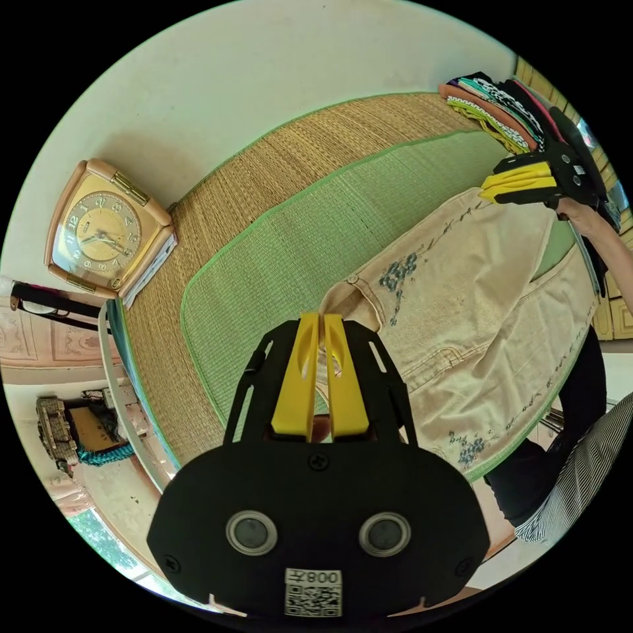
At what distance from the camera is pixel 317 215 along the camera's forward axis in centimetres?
31.1

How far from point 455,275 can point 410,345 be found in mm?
144

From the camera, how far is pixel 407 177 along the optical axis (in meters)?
0.282

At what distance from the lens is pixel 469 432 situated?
0.226 meters

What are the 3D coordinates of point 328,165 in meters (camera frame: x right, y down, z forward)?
(0.019, -0.335, 0.311)

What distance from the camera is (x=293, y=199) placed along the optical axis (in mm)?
319

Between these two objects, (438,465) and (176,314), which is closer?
(438,465)

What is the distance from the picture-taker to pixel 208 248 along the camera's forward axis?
0.352 metres

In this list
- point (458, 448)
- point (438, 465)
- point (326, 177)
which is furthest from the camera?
point (326, 177)

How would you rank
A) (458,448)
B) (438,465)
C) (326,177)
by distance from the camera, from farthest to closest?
(326,177), (458,448), (438,465)

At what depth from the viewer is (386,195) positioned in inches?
11.36

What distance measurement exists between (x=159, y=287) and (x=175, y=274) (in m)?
0.074

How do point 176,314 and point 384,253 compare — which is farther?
point 176,314

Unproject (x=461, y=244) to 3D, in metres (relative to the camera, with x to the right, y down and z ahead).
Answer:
(0.250, -0.137, 0.251)

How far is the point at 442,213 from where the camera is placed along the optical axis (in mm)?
257

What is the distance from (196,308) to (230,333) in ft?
0.358

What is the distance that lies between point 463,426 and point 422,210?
1.277 feet

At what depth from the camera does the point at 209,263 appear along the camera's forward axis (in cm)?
34.7

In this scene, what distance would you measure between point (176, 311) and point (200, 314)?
89 mm

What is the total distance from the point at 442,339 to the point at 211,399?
0.449 metres

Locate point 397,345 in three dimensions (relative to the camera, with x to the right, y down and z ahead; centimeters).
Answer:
(11.9, 3.4, 26.9)

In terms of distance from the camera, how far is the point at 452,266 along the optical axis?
0.255 metres

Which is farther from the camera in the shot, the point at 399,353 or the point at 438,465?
the point at 399,353
